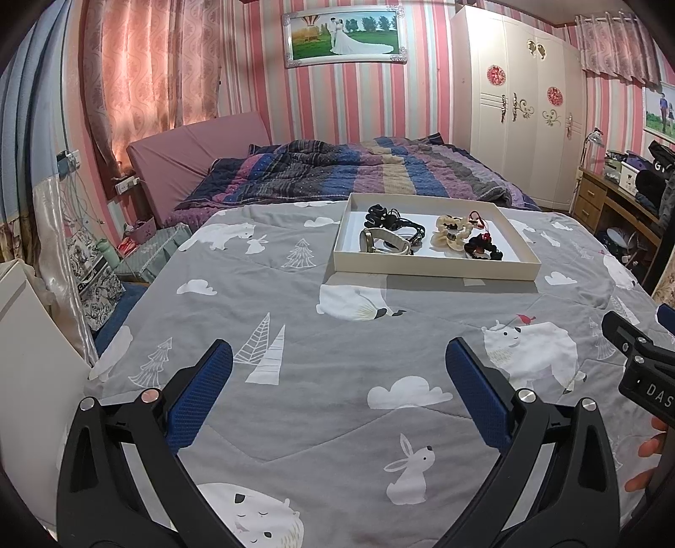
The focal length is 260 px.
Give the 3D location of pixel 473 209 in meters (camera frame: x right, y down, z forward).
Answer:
(0.300, -0.132, 0.509)

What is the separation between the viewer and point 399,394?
22.2cm

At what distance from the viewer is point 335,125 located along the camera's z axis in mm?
2692

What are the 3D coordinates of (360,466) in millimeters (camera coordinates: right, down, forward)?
(19, 161, 168)

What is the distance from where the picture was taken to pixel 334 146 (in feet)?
6.036

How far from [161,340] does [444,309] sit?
0.368 metres

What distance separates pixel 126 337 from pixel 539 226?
835 millimetres

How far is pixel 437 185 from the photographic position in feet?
4.175

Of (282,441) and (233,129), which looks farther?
(233,129)

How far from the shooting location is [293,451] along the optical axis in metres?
0.180

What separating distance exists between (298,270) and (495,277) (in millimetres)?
302

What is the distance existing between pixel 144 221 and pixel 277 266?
1.402m

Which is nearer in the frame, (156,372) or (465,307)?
(156,372)

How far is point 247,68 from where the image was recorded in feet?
7.476

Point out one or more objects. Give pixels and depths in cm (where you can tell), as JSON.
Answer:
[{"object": "shallow white tray", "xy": [430, 267], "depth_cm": 35.1}, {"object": "black scrunchie", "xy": [484, 244], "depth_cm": 39.2}, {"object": "beige watch-like band", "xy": [382, 243]}, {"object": "striped quilt", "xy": [359, 177], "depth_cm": 145.8}, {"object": "cream scrunchie", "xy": [452, 232]}]

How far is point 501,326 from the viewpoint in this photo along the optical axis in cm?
27.1

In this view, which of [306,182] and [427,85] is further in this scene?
[427,85]

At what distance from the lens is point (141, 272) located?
958 mm
